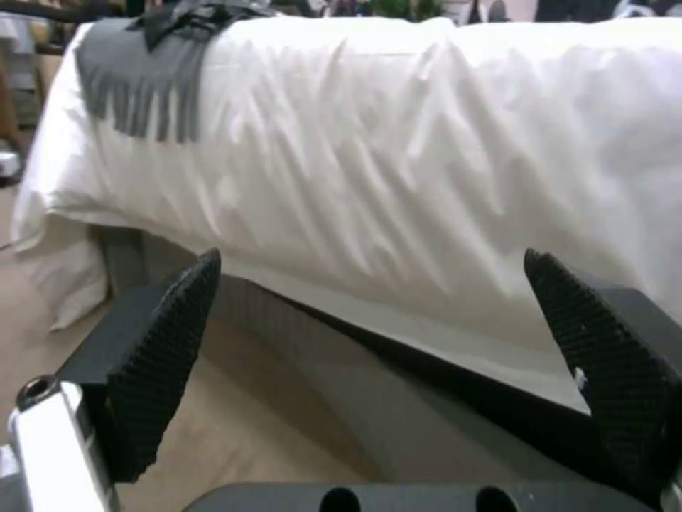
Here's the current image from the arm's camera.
Q: What's the range from the camera to the point at [18, 304]? Round it. Reply in plain English.
A: Somewhere near 92 cm.
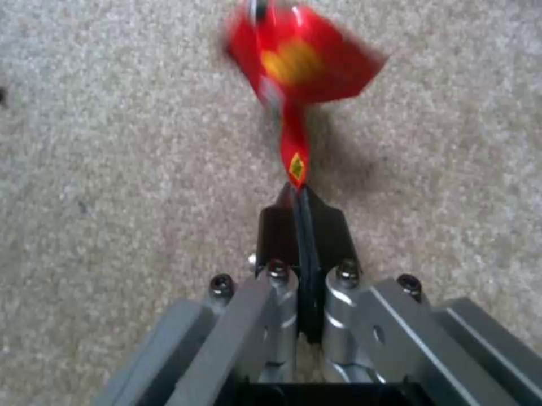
Q: What's the range from the camera to the point at [51, 341]? Round it. Reply in plain English.
A: Somewhere near 12 cm.
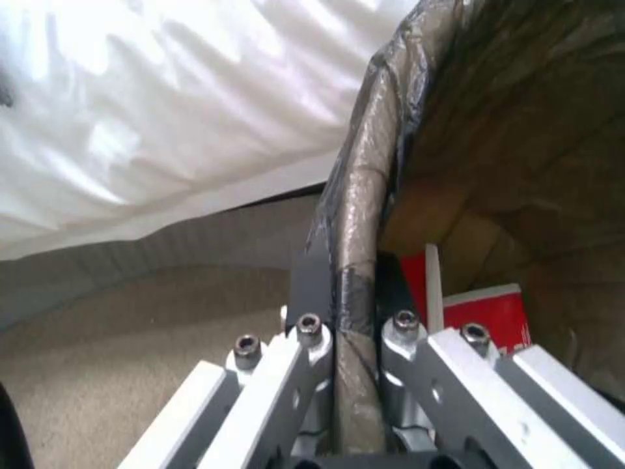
Q: What's the range from the camera to the point at [127, 380]? Round it. Reply in plain English.
A: Somewhere near 64 cm.
